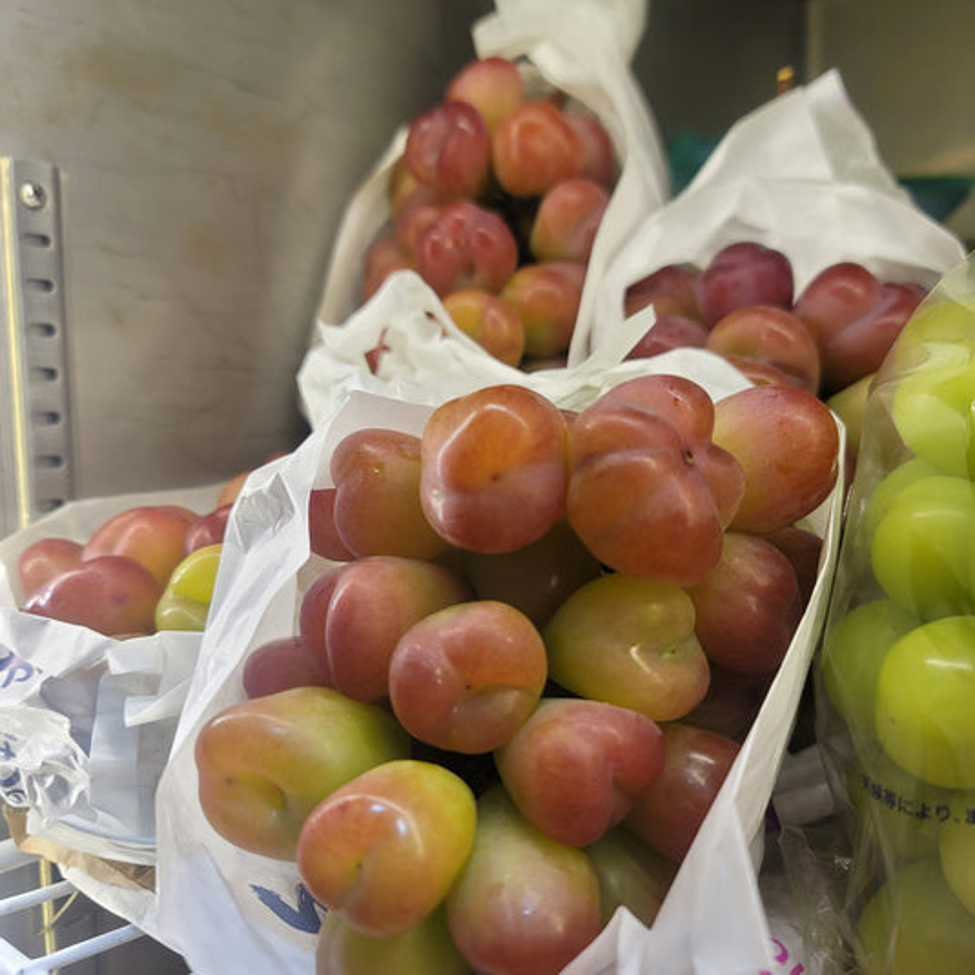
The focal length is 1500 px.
Prompt: depth check: the yellow-green grape seen at (188, 591) vs the bunch of red grapes seen at (500, 210), which is farther
Response: The bunch of red grapes

Prompt: Give me the range from the camera to the white plastic bag seen at (265, 607).
Response: 32.8 cm

Prompt: In this picture, how far from the camera is point (957, 487)?
Response: 30.1 cm

Prompt: Calculate the distance from point (123, 59) to the white plastic bag seen at (265, 607).
Response: 26.2 cm

Prompt: From the camera, how far is point (79, 709)?
Response: 37.1 cm

